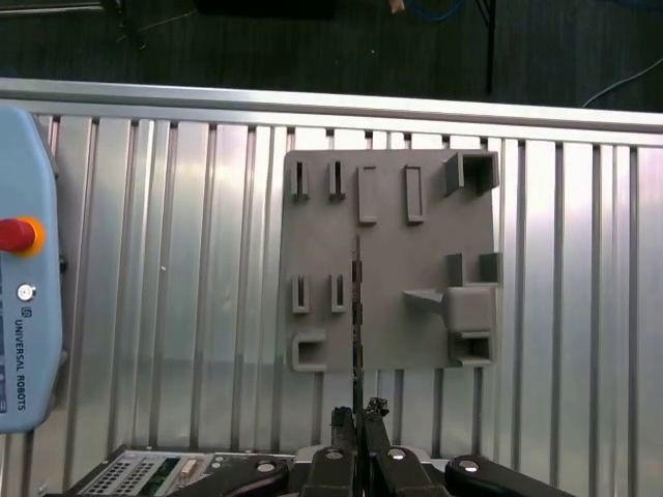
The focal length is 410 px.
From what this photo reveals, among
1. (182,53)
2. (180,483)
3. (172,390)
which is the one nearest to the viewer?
(180,483)

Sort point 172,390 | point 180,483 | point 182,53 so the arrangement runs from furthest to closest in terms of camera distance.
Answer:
point 182,53 → point 172,390 → point 180,483

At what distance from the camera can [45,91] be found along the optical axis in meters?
0.408

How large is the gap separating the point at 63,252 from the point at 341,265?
0.896 feet

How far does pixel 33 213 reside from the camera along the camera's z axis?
0.363m

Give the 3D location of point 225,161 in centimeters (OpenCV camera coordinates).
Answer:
(-10.5, -9.4, 41.2)

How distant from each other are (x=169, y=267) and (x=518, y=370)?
14.23 inches

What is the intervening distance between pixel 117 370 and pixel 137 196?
172 mm

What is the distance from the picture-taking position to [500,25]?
4.236 ft

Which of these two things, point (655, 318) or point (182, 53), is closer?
point (655, 318)

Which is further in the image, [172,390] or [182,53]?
[182,53]

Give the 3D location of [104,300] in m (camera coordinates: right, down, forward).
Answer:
(-0.222, 0.046, 0.401)

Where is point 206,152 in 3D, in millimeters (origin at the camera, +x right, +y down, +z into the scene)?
(-124, -102, 412)

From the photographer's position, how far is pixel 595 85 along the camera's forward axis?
129.0 cm

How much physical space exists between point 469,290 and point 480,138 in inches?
8.72

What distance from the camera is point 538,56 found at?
50.74 inches

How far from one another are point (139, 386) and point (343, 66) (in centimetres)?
112.4

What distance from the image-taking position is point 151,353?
1.310 feet

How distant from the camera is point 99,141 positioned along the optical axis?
408 millimetres

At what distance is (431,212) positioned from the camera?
1.335 feet

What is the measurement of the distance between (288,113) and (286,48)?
963 millimetres

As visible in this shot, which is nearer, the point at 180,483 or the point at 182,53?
the point at 180,483

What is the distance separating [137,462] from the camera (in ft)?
1.174
